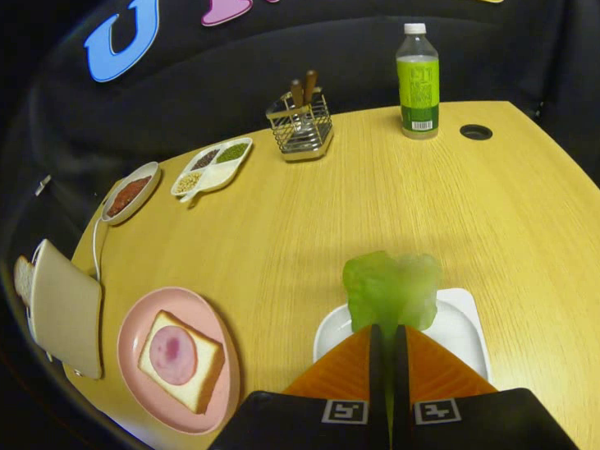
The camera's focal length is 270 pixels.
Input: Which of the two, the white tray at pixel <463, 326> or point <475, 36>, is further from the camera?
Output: point <475, 36>
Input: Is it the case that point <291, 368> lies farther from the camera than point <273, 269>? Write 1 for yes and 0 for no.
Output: 0
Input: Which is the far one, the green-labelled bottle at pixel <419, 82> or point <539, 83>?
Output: point <539, 83>
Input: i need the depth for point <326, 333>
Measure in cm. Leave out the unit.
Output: 21
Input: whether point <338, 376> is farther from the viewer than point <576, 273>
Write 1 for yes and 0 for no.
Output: 0
